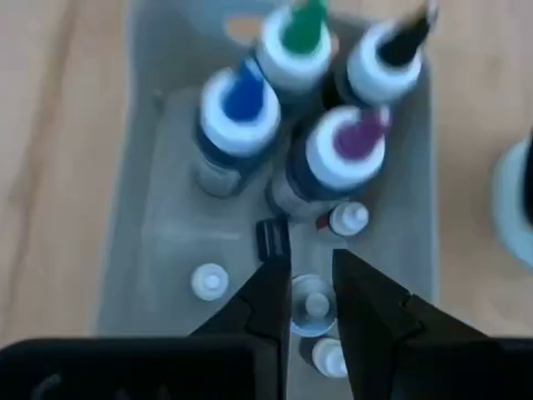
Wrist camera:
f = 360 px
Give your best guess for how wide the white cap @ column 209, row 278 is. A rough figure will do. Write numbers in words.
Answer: Nineteen millimetres
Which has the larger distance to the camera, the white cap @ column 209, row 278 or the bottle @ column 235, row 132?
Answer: The white cap
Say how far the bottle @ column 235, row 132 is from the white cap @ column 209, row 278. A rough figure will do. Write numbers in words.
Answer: Ninety-four millimetres
